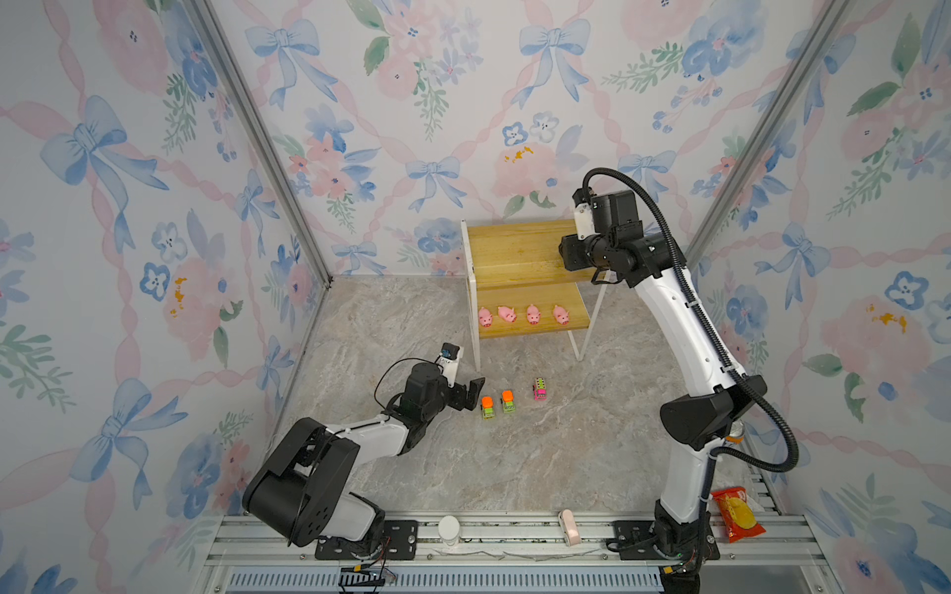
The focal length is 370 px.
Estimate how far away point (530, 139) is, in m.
0.912
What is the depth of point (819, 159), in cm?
78.1
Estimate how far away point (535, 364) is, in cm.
102.0
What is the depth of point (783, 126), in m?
0.835
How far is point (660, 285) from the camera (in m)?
0.518
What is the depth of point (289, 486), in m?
0.454
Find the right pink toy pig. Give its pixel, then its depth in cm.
(560, 315), 89.7 cm
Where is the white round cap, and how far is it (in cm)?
(449, 527), 70.6 cm
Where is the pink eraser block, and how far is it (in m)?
(567, 517), 0.756 m
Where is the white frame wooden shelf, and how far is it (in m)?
(520, 285), 0.768 m
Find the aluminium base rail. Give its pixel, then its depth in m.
(734, 555), 0.740 m
